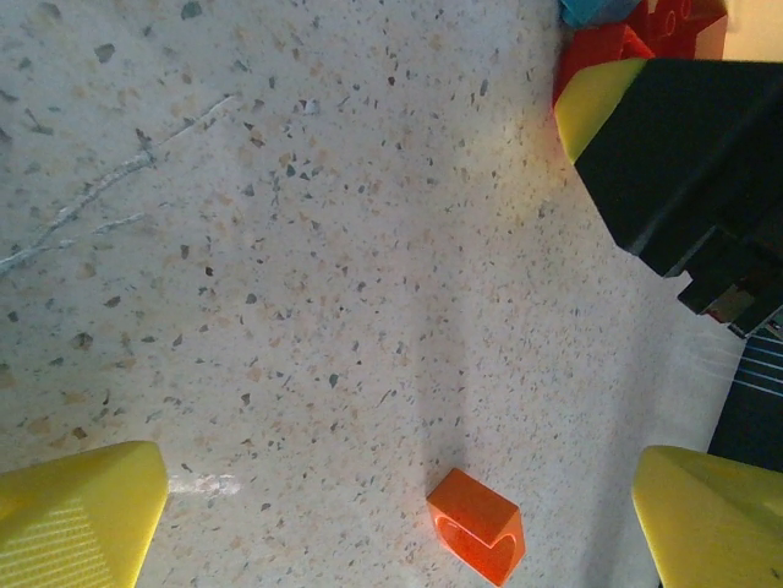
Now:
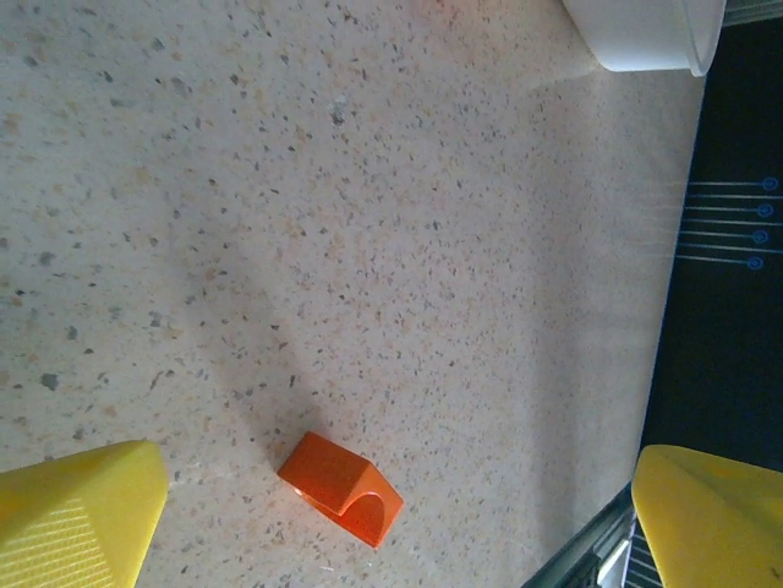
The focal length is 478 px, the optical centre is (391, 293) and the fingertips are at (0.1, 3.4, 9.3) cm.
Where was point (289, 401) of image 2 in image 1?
[451, 437]
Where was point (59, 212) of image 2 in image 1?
[378, 253]
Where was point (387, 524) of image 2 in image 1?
[511, 567]
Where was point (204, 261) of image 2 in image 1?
[438, 309]
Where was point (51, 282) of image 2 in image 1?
[358, 304]
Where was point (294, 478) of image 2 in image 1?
[443, 505]
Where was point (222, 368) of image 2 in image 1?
[422, 397]
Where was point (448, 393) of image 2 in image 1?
[546, 463]
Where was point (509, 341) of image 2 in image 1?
[597, 427]
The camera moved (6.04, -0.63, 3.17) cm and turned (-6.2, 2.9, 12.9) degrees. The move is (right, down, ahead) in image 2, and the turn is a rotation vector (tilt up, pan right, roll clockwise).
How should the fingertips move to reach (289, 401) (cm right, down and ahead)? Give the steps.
Same point in image 1: (451, 437)
Lens distortion: small
Corrected for the turn = (451, 437) rotated by (6.2, -2.9, -12.9) degrees = (450, 368)
Parallax in x = 450 − 289 = 161 px
Pixels from centre = 450 − 391 = 59 px
Depth = (focal length × move right − pixels from centre × move ahead) ÷ parallax = (478 × 6.04 − 59 × 3.17) ÷ 161 = (2887.12 − 187.03) ÷ 161 = 2700.09 ÷ 161 = 16.8 cm
Right of the camera = (x − centre x) × depth ÷ focal length = (289 − 391) × 16.8 ÷ 478 = -3.6 cm
Down from the camera = (y − centre y) × depth ÷ focal length = (401 − 293) × 16.8 ÷ 478 = 3.8 cm
From the fingertips = (right, down, depth) − fingertips = (-3.6, 3.8, 16.8) − (0.1, 3.4, 9.3) = (-3.7, 0.4, 7.5) cm
Is that point where the fingertips would close? no
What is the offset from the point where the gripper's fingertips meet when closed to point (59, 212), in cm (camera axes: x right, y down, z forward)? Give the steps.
Same point in image 1: (378, 253)
Lens distortion: small
Corrected for the turn = (378, 253) rotated by (6.2, -2.9, -12.9) degrees = (339, 207)
Parallax in x = 339 − 59 = 280 px
Pixels from centre = 339 − 391 = -52 px
Depth = (focal length × move right − pixels from centre × move ahead) ÷ parallax = (478 × 6.04 − (-52) × 3.17) ÷ 280 = (2887.12 − (-164.84)) ÷ 280 = 3051.96 ÷ 280 = 10.9 cm
Right of the camera = (x − centre x) × depth ÷ focal length = (59 − 391) × 10.9 ÷ 478 = -7.6 cm
Down from the camera = (y − centre y) × depth ÷ focal length = (212 − 293) × 10.9 ÷ 478 = -1.8 cm
From the fingertips = (right, down, depth) − fingertips = (-7.6, -1.8, 10.9) − (0.1, 3.4, 9.3) = (-7.7, -5.2, 1.6) cm
Is that point where the fingertips would close? no
